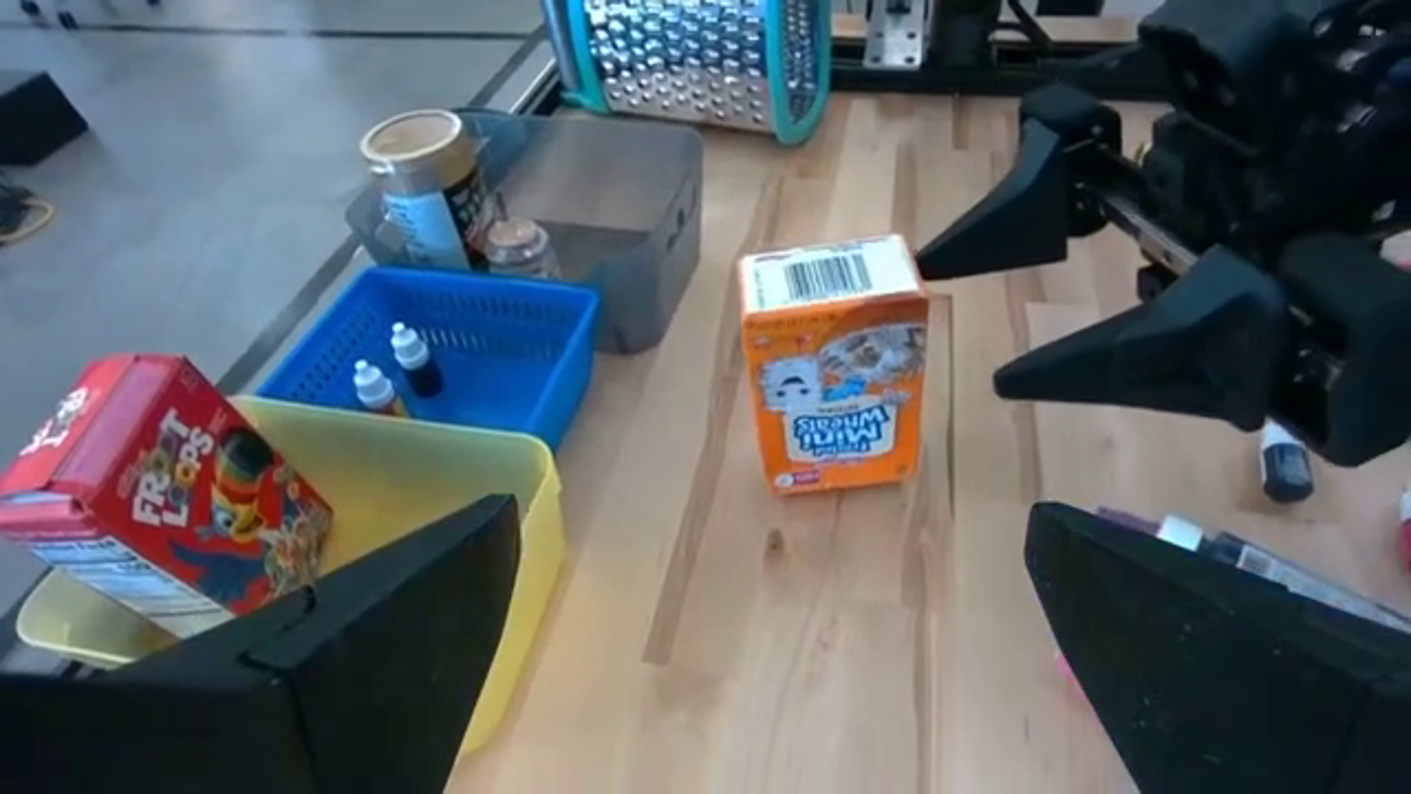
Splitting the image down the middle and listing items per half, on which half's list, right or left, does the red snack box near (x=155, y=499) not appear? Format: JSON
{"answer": "right"}
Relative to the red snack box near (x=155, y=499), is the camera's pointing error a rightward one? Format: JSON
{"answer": "yes"}
